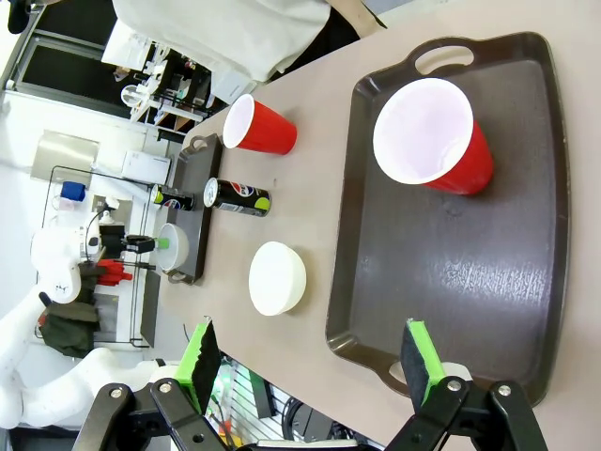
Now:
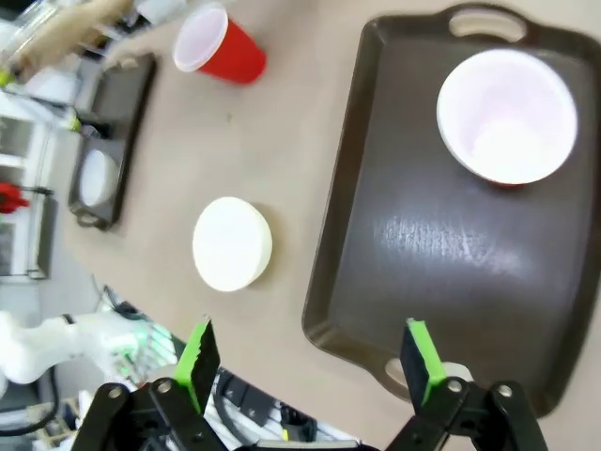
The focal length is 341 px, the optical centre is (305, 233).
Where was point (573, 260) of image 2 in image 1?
[546, 247]
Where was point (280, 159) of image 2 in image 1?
[310, 208]
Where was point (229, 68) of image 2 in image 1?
[266, 142]
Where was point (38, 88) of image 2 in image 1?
[133, 171]
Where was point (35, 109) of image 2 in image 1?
[130, 190]
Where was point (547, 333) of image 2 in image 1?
[531, 322]
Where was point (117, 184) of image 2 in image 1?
[199, 245]
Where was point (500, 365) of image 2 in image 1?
[491, 360]
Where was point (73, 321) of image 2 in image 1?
[164, 364]
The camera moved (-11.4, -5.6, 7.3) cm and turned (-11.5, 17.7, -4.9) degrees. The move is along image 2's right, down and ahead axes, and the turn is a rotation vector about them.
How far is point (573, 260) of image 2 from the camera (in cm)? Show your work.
Match in image 1: (546, 247)
Lens distortion: too large to triangulate
Depth by eye: about 24.9 cm
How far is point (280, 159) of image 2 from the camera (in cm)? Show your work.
Match in image 1: (310, 208)
Lens distortion: small
With the camera's turn undone = (310, 208) rotated by (11.5, -17.7, 4.9) degrees = (205, 130)
Parallax in x = 205 - 280 = -75 px
Pixels from centre = 205 - 305 = -100 px
Depth = (focal length * move right - pixels from centre * move ahead) / parallax = (341 * (-11.4) - (-100) * 7.3) / (-75) = (-3887.4 - (-730)) / (-75) = -3157.4 / (-75) = 42.1 cm
